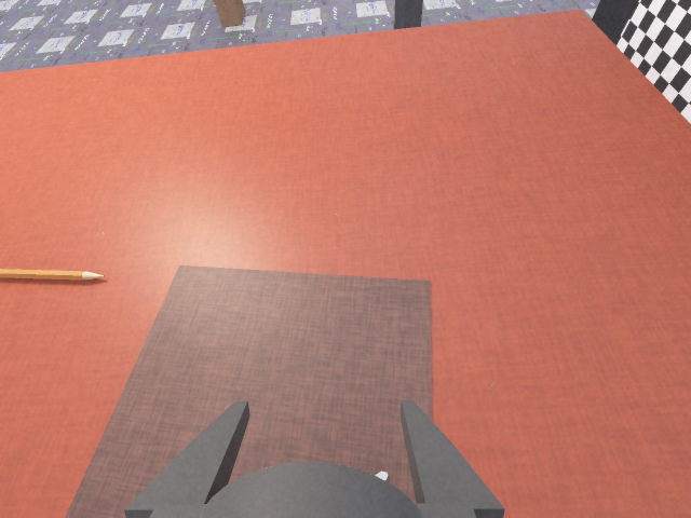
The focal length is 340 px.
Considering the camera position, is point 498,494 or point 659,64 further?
point 659,64

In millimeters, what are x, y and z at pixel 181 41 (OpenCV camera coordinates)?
(-971, -1291, 2024)

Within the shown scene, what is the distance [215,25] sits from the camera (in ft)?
6.917

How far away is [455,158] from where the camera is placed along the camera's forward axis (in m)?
0.406

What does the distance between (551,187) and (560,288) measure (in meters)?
0.126

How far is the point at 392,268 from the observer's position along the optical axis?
330 mm

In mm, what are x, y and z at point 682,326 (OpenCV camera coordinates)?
(273, 55, 276)

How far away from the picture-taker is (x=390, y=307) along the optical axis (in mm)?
305

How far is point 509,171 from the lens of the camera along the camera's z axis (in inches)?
15.22

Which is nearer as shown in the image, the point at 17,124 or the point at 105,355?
the point at 105,355

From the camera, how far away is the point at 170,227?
38.4 cm

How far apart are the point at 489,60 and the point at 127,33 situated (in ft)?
8.339

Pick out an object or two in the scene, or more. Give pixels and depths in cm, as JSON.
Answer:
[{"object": "pencil", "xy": [49, 274], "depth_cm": 34.9}]

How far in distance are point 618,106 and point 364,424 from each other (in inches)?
19.34

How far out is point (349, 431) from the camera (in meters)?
0.253

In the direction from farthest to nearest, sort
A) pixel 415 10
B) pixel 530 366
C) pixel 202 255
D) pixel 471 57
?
pixel 415 10 → pixel 471 57 → pixel 202 255 → pixel 530 366

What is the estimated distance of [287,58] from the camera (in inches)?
22.50

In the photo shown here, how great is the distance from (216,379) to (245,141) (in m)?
0.312
